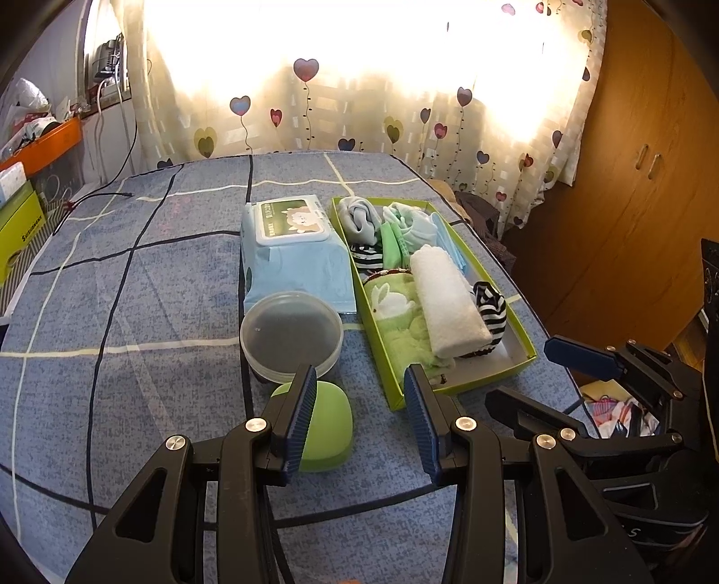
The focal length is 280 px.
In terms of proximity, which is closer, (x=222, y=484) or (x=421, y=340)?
(x=222, y=484)

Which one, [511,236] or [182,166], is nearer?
[182,166]

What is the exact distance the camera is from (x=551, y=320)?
2.887 ft

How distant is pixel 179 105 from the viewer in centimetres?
39.4

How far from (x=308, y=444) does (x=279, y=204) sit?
231mm

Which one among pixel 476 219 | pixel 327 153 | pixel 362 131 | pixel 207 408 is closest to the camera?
pixel 207 408

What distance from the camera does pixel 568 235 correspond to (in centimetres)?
74.4

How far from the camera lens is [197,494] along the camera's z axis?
56 millimetres

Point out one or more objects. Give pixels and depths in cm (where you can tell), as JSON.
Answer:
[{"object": "green rabbit towel", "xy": [396, 315], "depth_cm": 23.7}, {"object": "clear-lidded round jar", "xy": [290, 335]}, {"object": "green soap-shaped case", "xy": [328, 427], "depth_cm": 13.9}, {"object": "rolled white towel", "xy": [450, 306], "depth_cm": 20.7}, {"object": "shallow green box", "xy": [530, 353], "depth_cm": 22.9}]

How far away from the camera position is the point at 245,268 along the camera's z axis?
0.849ft

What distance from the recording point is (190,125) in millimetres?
437

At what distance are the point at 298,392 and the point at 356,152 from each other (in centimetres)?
61.1

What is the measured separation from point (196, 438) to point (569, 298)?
3.578ft

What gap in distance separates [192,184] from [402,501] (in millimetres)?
548

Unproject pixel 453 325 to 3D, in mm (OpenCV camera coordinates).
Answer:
(72, 18, 198)

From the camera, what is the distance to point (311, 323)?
187 millimetres

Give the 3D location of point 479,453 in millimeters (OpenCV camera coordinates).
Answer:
(34, 42, 63)

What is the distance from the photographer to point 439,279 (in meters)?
0.223
